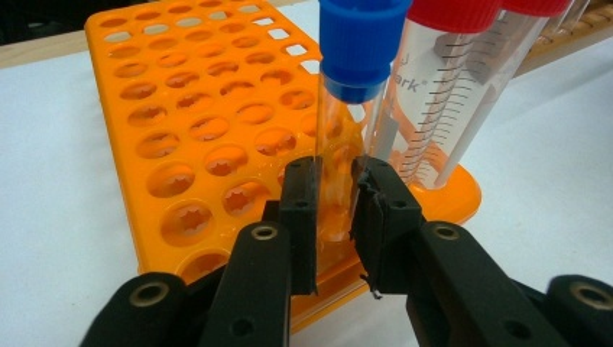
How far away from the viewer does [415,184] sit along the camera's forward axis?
4.58 inches

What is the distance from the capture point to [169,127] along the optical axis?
141 millimetres

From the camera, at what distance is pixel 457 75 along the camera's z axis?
76mm

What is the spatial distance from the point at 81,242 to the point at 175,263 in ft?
0.329

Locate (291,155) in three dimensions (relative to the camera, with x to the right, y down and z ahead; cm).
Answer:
(-0.6, -0.8, 13.1)

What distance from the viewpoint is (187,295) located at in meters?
0.062

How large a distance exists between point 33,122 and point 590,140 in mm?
380

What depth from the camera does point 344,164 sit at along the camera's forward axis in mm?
70

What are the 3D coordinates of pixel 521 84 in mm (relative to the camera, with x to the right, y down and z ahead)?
(174, -72, 250)

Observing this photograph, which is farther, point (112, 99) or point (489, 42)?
point (112, 99)

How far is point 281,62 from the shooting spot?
0.178m

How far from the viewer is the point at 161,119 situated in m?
0.151

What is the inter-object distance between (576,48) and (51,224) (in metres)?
0.417

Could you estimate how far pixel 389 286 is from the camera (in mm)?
81

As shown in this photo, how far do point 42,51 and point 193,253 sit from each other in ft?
1.145

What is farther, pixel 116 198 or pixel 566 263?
pixel 116 198
